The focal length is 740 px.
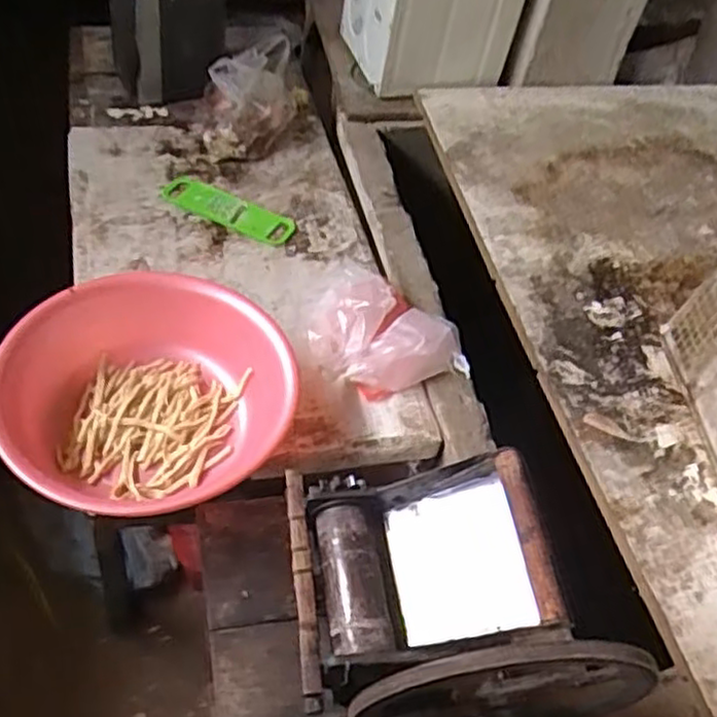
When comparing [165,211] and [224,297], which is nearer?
[224,297]

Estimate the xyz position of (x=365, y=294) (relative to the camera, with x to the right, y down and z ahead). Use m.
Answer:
(0.010, -0.106, 1.260)

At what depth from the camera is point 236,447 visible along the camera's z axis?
3.557 feet

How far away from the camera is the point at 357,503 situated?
0.74m

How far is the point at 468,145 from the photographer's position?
1624mm

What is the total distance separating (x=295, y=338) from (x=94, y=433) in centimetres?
36.3

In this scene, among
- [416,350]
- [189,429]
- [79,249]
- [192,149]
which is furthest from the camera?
[192,149]

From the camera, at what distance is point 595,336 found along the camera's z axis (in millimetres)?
1301

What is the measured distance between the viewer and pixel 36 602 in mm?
1447

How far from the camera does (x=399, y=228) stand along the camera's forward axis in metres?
1.46

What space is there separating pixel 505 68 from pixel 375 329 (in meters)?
0.87

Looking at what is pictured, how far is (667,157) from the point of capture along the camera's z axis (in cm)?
168.8

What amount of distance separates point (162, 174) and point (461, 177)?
61.8cm

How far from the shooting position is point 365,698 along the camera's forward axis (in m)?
0.58

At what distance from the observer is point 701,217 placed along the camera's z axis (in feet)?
5.21

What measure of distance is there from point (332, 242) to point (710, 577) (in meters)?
0.84

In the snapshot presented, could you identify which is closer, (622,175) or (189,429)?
(189,429)

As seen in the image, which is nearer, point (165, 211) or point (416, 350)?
point (416, 350)

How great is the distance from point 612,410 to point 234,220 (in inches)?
29.91

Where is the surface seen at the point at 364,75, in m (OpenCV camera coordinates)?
(0.010, -0.669, 1.822)

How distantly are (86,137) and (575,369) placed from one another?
1.08m

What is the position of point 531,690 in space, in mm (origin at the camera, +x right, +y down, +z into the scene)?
(144, 280, 628)

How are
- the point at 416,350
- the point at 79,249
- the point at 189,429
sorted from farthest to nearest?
the point at 79,249 → the point at 416,350 → the point at 189,429
